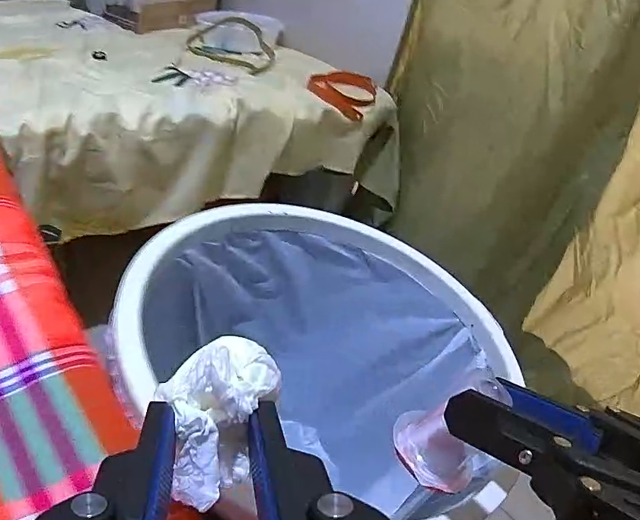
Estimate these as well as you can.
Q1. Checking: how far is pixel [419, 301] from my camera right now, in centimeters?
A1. Close to 34 centimeters.

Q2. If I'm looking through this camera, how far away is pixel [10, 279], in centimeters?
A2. It's 19 centimeters away.

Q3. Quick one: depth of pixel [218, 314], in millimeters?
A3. 329 millimeters.

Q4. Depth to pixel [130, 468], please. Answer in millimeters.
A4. It's roughly 80 millimeters from the lens.

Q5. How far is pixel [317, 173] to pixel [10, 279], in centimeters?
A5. About 92 centimeters, straight-line.

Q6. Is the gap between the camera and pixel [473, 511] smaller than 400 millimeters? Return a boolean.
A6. True

